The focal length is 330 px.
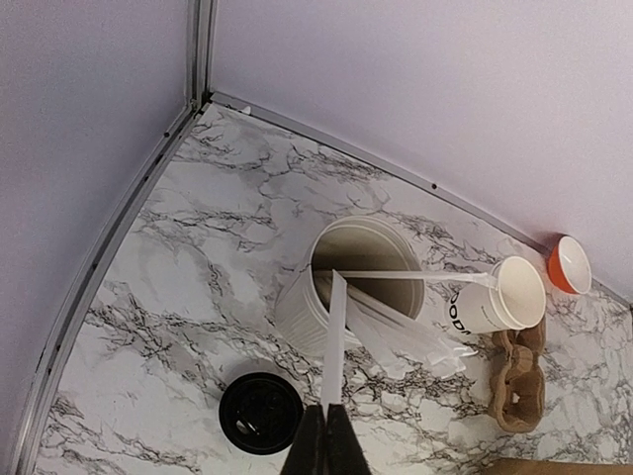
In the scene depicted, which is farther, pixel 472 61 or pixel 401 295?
pixel 472 61

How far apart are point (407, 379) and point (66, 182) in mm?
468

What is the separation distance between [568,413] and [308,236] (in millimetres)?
570

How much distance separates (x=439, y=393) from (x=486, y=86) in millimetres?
412

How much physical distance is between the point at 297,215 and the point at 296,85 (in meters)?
0.201

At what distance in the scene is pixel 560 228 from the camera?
534mm

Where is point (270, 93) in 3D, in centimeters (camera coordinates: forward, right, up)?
(48.8, -8.3, 23.8)

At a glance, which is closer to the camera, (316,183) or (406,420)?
(406,420)

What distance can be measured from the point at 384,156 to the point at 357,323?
36.7 cm

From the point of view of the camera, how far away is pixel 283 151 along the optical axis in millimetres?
478

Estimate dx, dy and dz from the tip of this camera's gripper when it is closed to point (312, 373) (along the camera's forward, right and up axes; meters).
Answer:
(0.275, -0.013, -0.097)

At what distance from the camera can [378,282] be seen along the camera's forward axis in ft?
1.055

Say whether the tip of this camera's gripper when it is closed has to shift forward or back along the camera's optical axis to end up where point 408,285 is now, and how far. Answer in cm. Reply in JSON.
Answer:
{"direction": "forward", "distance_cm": 19.6}

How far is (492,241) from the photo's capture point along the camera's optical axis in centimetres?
53.4

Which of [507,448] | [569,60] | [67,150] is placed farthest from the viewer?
[507,448]

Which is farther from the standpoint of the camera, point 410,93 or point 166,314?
point 410,93

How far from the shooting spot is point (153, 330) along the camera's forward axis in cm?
33.4

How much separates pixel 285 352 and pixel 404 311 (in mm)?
154

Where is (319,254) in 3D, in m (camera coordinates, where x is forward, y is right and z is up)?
(0.324, -0.003, -0.011)

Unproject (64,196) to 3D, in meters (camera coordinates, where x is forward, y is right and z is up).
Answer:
(0.288, -0.282, 0.052)

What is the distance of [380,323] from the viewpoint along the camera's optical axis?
0.844 feet

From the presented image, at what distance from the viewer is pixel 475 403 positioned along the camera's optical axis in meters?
0.406

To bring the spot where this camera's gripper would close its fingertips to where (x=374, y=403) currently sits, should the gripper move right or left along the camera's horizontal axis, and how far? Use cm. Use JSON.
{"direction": "right", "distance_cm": 6.2}

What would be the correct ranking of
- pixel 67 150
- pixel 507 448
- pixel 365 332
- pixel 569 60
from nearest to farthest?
pixel 365 332 → pixel 67 150 → pixel 569 60 → pixel 507 448

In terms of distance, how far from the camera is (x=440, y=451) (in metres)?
0.366

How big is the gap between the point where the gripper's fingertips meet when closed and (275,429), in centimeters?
27.6

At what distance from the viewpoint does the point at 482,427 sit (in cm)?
39.5
